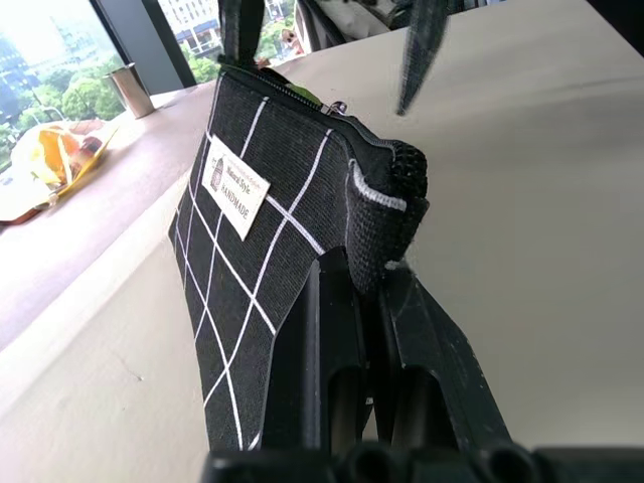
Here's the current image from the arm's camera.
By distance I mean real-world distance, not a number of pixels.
Q1. How far is the spot at pixel 124,331 located from the spot at pixel 212,379? Use a full sentence.
A1. The spot at pixel 212,379 lies at a distance from the spot at pixel 124,331 of about 9.3 cm.

Q2. Compute the depth of the spot at pixel 124,331 in camera coordinates. Use a full sentence.
A2. Measured from the camera, the spot at pixel 124,331 is 22.6 cm away.

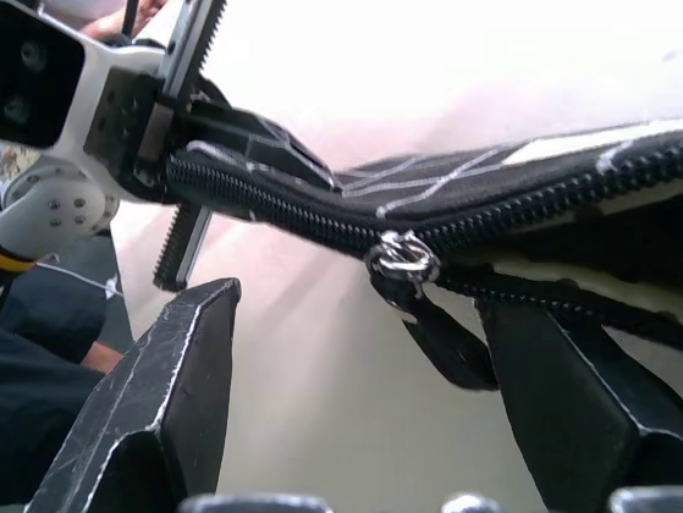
Q3. How far is the spot at pixel 469,502 located from the spot at pixel 51,60? Use a full sentence.
A3. The spot at pixel 51,60 lies at a distance from the spot at pixel 469,502 of about 15.3 cm.

Q4. Compute the depth of the spot at pixel 469,502 in camera coordinates. Use a full sentence.
A4. Measured from the camera, the spot at pixel 469,502 is 5.7 cm away.

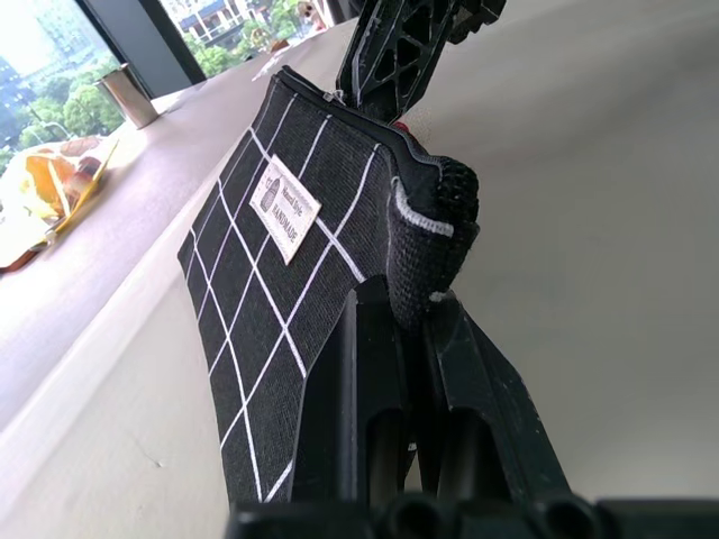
Q5. How far is the spot at pixel 47,217 located from the spot at pixel 126,323? Use a full sentence.
A5. The spot at pixel 126,323 lies at a distance from the spot at pixel 47,217 of about 28.2 cm.

Q6. Compute the depth of the spot at pixel 47,217 in camera coordinates. Use a full sentence.
A6. Measured from the camera, the spot at pixel 47,217 is 45.6 cm away.

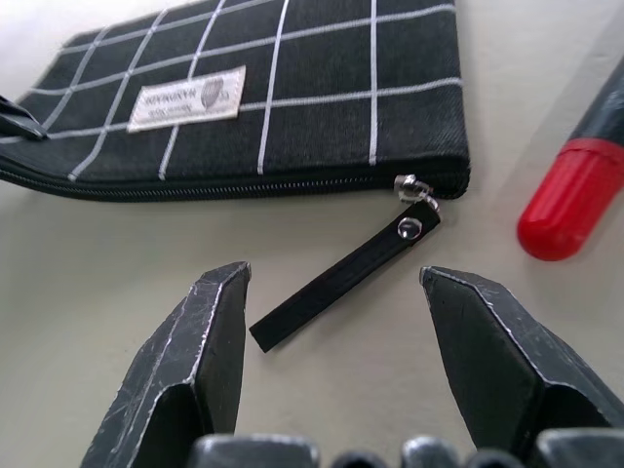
Q7. How far is the spot at pixel 434,119 located from the spot at pixel 608,61? Use a full sentence.
A7. The spot at pixel 608,61 lies at a distance from the spot at pixel 434,119 of about 7.4 cm.

Q8. Compute the depth of the spot at pixel 434,119 in camera coordinates. Use a full sentence.
A8. Measured from the camera, the spot at pixel 434,119 is 14.1 cm away.

